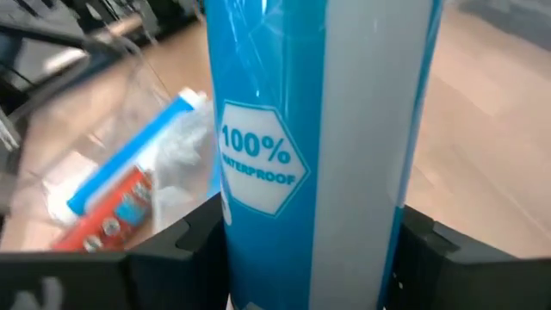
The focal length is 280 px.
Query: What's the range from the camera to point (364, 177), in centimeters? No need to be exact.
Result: Roughly 6cm.
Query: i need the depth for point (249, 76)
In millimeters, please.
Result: Roughly 57mm.
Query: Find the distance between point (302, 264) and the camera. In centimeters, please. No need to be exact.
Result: Roughly 7cm.
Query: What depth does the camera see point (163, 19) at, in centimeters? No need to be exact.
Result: Roughly 57cm.
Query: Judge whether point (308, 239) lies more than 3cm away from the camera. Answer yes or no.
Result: Yes.
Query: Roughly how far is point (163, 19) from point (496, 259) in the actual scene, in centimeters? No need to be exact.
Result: Roughly 65cm.
